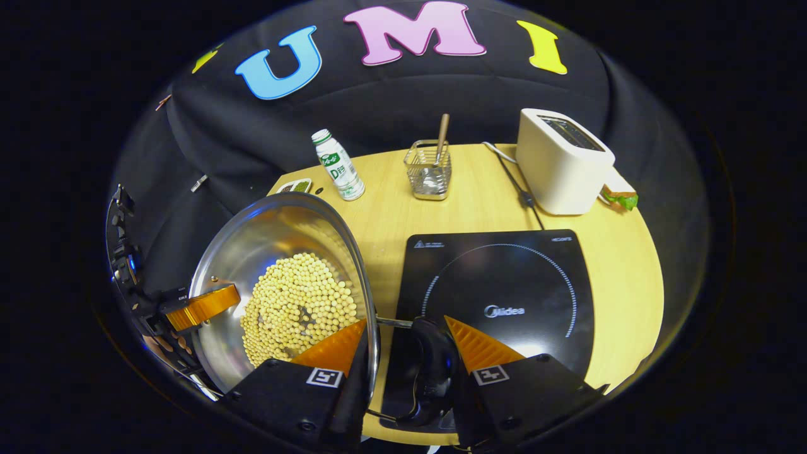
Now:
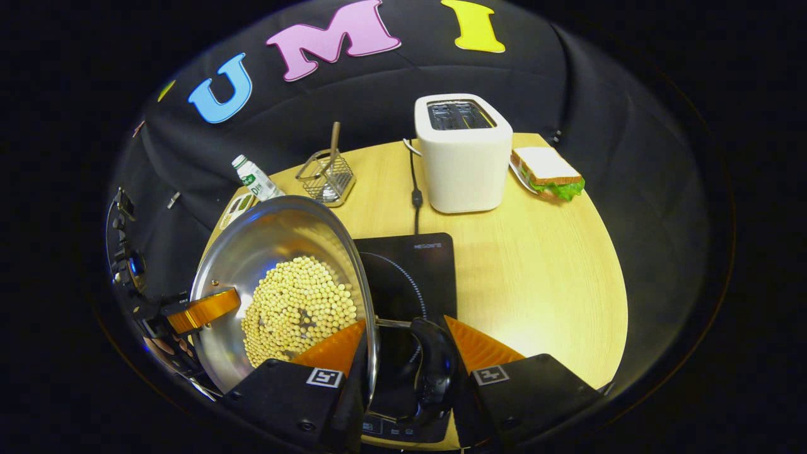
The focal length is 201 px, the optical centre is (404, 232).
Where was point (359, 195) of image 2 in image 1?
[460, 190]
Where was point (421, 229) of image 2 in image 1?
[537, 227]
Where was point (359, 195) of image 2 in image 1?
[459, 191]
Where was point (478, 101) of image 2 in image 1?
[574, 123]
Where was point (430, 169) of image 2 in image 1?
[559, 175]
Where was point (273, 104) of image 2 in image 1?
[342, 87]
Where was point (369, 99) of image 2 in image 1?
[448, 99]
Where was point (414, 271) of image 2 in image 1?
[558, 260]
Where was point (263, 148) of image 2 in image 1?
hidden
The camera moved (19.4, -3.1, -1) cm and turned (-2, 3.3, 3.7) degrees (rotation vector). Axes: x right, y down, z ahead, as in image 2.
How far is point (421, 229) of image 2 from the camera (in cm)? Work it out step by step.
In image 1: (537, 227)
Lens distortion: too large to triangulate
Estimated depth ≈ 33.2 cm
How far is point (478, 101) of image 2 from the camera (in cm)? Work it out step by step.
In image 1: (574, 123)
Lens distortion: too large to triangulate
Estimated depth ≈ 26.4 cm
